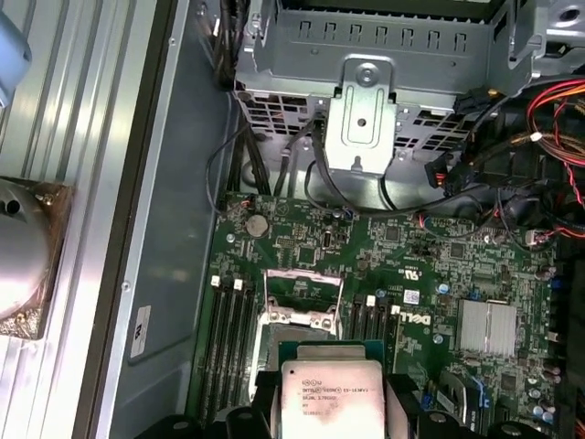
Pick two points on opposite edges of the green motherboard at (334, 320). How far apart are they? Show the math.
Physical size ≈ 30.2 cm
Edges: (202, 305), (547, 345)
Apparent size = √((547 - 202)² + (345 - 305)²) = 347 px
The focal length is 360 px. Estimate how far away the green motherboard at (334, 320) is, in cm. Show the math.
Depth = focal length × physical size / apparent size = 360 × 30.2 / 347 = 31.3 cm
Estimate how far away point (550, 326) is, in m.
0.303
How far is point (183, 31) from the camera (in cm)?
20.5
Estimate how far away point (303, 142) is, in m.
0.352
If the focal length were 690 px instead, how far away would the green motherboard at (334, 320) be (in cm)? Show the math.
Depth = focal length × physical size / apparent size = 690 × 30.2 / 347 = 60.1 cm
